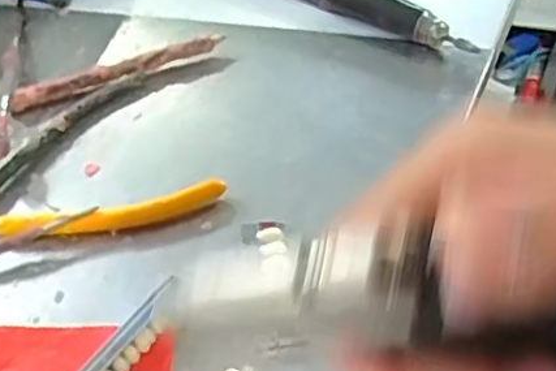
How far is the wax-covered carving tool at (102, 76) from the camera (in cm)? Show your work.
Edges: (8, 104), (222, 39)
True size across the line of sight ≈ 12.1 cm
Size in pixels = √((222 − 8)² + (104 − 39)²) = 224 px
Focal length ≈ 740 px
Depth = focal length × true size / size in pixels = 740 × 12.1 / 224 = 40.0 cm
